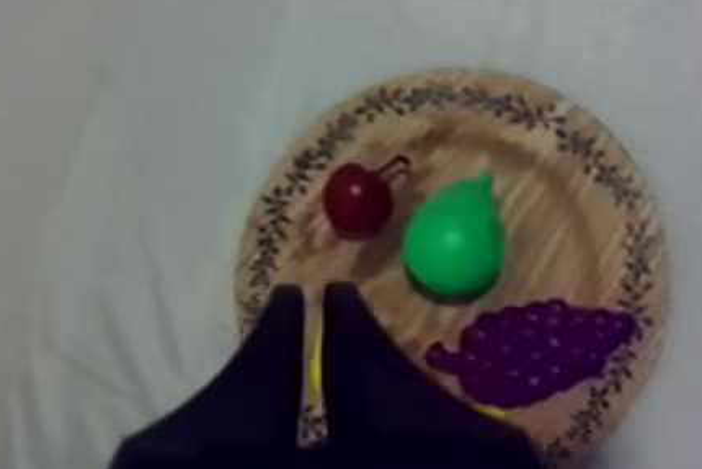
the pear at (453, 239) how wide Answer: approx. 6.8 cm
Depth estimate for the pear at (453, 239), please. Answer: approx. 39.6 cm
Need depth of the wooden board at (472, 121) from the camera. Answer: approx. 46.3 cm
